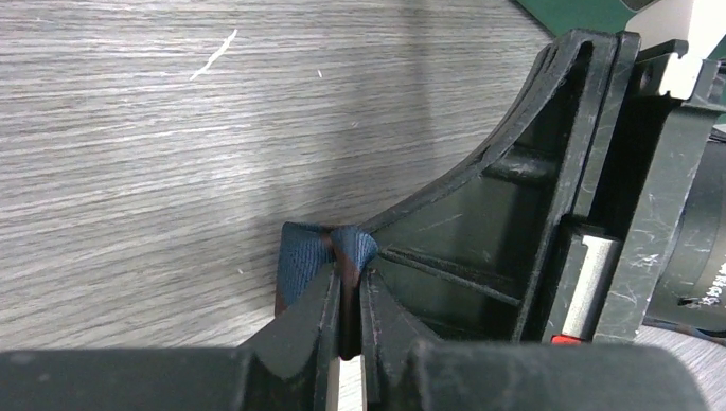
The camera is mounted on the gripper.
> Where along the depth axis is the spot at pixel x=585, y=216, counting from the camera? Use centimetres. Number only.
12.4
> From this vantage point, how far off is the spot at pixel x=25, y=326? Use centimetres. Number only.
13.7
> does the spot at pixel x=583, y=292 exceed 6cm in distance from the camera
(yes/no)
Yes
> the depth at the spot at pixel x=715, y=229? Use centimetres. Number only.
11.7
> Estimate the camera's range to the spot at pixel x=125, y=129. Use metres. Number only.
0.152
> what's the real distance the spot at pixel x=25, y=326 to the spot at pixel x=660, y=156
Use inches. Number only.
7.2
